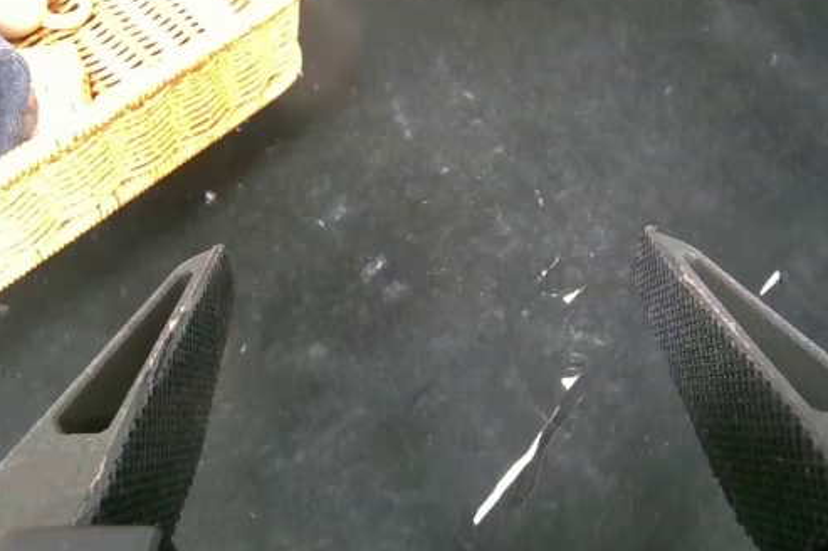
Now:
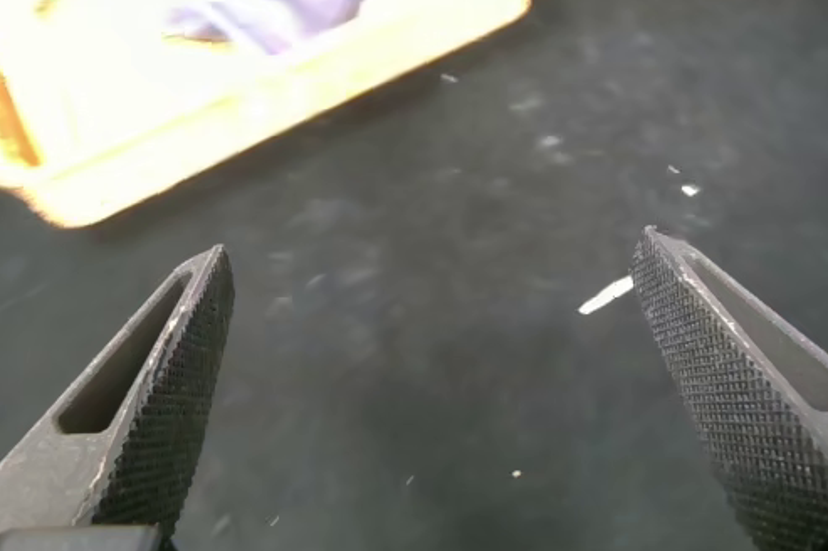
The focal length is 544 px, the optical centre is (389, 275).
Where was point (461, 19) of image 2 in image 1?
[198, 108]
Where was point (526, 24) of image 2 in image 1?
[304, 92]
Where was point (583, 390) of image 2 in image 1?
out of view
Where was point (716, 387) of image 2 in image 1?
on the gripper
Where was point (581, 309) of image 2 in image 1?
[471, 520]
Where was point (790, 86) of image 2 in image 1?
[641, 129]
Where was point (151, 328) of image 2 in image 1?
on the gripper
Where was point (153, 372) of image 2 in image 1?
on the gripper
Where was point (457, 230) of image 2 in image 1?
[262, 446]
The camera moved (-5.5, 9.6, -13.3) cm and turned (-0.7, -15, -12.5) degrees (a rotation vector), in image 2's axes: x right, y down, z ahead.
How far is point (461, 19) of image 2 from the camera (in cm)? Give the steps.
Same point in image 1: (198, 108)
Lens distortion: small
Corrected for the turn = (198, 108) rotated by (0.7, 15, 12.5) degrees = (385, 88)
Parallax in x = 385 - 461 = -76 px
Pixels from centre = 385 - 389 = -4 px
Depth = (focal length * move right - pixels from centre * move ahead) / parallax = (544 * (-5.5) - (-4) * (-13.3)) / (-76) = (-2992 - 53.2) / (-76) = -3045.2 / (-76) = 40.1 cm
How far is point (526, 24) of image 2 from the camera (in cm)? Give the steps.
Same point in image 1: (304, 92)
Lens distortion: small
Corrected for the turn = (304, 92) rotated by (0.7, 15, 12.5) degrees = (489, 85)
Parallax in y = 85 - 24 = 61 px
Pixels from centre = 85 - 275 = -190 px
Depth = (focal length * move down - pixels from centre * move ahead) / parallax = (544 * 9.6 - (-190) * (-13.3)) / 61 = (5222.4 - 2527) / 61 = 2695.4 / 61 = 44.2 cm
